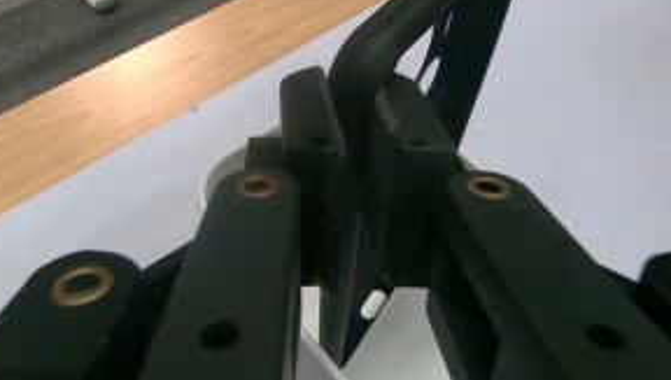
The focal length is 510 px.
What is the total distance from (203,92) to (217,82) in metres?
0.013

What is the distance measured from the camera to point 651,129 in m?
0.338

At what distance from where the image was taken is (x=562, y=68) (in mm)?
364

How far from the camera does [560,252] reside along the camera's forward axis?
0.068m

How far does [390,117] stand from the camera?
94 mm

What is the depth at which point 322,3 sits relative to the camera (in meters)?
0.423

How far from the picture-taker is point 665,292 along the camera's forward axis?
64 millimetres

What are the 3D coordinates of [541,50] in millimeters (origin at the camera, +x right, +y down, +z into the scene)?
(152, -104, 375)

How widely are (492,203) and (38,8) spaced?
1.631 meters

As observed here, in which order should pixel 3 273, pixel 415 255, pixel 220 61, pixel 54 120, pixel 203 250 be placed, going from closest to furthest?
pixel 203 250, pixel 415 255, pixel 3 273, pixel 54 120, pixel 220 61

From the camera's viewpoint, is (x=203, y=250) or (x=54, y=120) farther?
(x=54, y=120)

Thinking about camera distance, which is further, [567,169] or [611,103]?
[611,103]

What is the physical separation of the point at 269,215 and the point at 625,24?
0.420m

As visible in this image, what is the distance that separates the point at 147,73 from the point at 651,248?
0.347m

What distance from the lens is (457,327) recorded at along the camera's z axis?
3.27 inches

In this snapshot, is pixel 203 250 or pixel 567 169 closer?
pixel 203 250

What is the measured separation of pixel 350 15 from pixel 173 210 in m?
0.231

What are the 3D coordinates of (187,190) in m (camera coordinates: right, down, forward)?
(-0.087, 0.000, 0.294)

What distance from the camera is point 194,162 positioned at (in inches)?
11.96

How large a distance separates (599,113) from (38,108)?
388mm

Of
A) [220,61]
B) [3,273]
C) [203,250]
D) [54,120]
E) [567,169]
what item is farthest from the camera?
[220,61]

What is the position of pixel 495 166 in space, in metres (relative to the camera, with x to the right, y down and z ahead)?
(0.097, -0.015, 0.315)

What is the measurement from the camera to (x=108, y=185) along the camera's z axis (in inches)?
11.48
